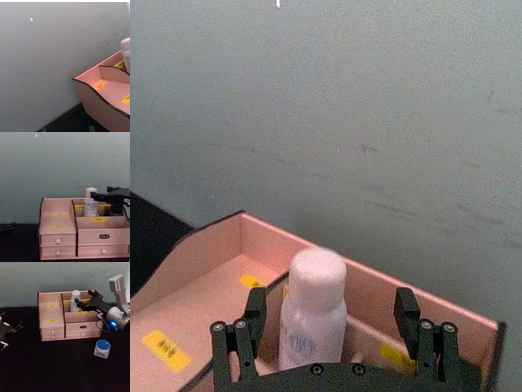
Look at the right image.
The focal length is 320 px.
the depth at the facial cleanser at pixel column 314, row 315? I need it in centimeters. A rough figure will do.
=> It's about 19 cm away.
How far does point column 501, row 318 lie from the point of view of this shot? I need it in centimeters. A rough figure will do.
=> 32 cm.
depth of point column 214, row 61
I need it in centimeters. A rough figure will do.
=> Estimated at 44 cm.
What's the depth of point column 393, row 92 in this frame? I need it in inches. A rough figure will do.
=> Roughly 12 in.
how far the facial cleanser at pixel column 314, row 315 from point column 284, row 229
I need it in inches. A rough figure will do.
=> Just about 11 in.
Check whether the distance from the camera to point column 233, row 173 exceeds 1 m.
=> no
